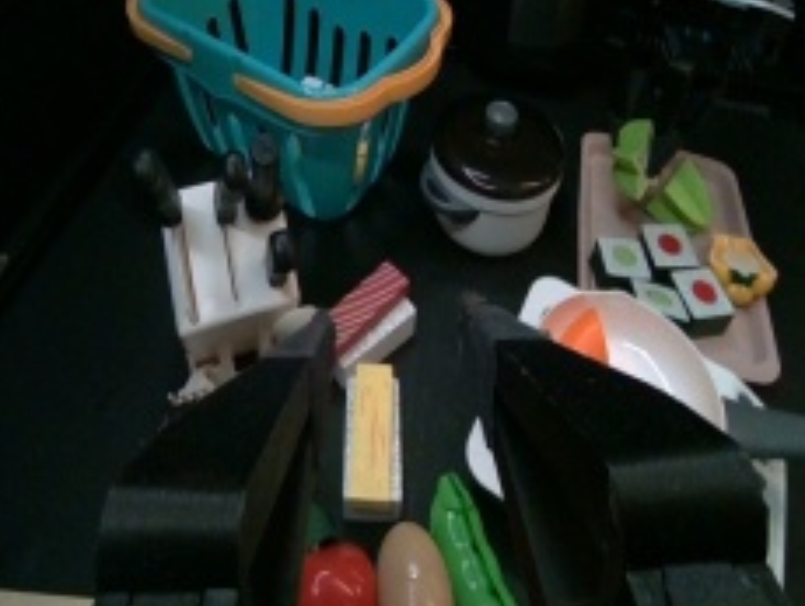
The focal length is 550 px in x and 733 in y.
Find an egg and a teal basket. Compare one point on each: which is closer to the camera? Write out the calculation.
Egg: pixel (418, 597), depth ≈ 30.4 cm
Teal basket: pixel (285, 36), depth ≈ 64.9 cm
Comparison: 30.4 < 64.9
Answer: egg
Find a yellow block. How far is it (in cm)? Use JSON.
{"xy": [372, 439], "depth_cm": 37.8}
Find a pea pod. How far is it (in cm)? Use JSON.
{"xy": [481, 569], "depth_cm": 32.0}
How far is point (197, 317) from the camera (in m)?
0.378
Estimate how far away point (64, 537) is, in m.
0.365
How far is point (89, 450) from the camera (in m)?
0.400
